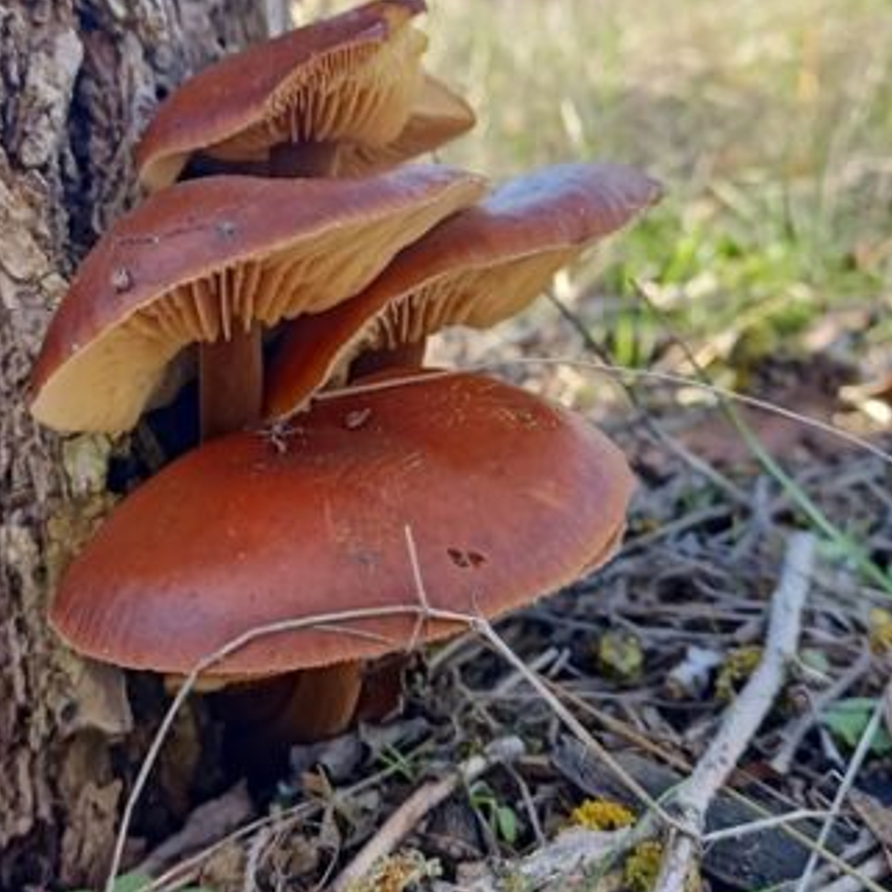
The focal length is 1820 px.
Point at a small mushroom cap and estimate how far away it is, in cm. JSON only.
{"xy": [348, 532], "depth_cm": 18.9}
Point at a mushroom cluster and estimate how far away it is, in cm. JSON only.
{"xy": [326, 379], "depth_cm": 20.5}
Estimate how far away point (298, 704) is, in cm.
22.0
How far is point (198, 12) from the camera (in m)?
0.228
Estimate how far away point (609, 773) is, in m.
0.211
